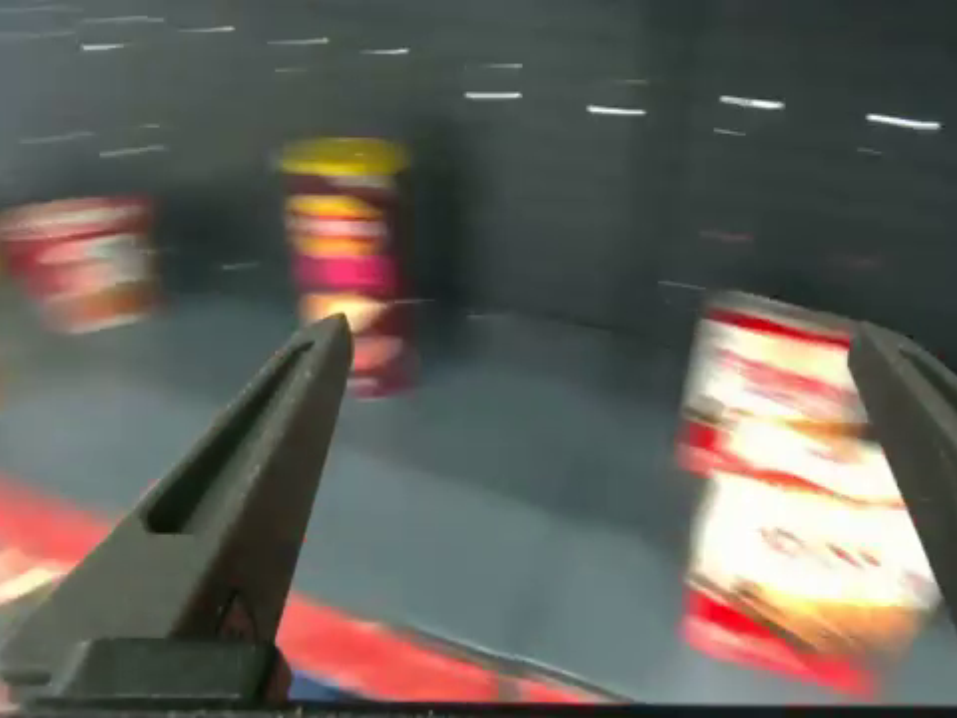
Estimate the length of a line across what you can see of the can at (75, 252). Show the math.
Real size ≈ 12.7 cm
Edge pixels: (73, 200), (80, 332)
Size in pixels = sqrt((80 - 73)^2 + (332 - 200)^2) = 132 px
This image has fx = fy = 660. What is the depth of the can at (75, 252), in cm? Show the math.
Depth = focal length * real size / size in pixels = 660 * 12.7 / 132 = 63.5 cm
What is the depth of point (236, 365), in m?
0.593
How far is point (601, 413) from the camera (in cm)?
55.9
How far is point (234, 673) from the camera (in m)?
0.061
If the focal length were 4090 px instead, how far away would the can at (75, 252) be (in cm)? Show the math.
Depth = focal length * real size / size in pixels = 4090 * 12.7 / 132 = 393.5 cm
